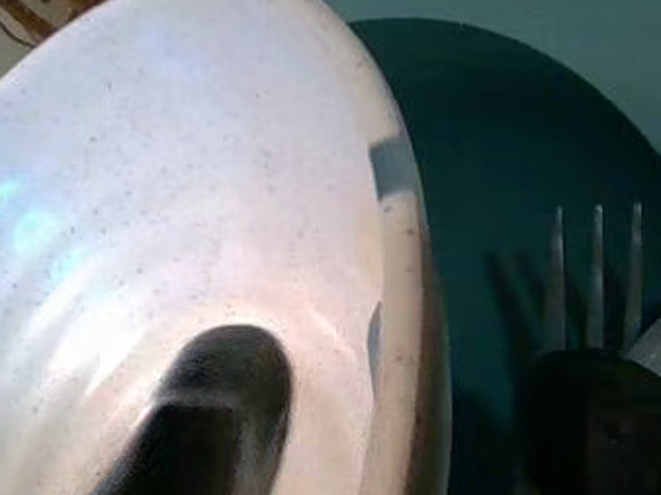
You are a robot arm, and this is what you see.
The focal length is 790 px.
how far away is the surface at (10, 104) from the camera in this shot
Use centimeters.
About 16.5 cm

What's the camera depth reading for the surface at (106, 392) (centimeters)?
About 17.3 cm

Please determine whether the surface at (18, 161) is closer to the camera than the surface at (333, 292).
No

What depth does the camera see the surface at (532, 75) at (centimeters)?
About 15.3 cm

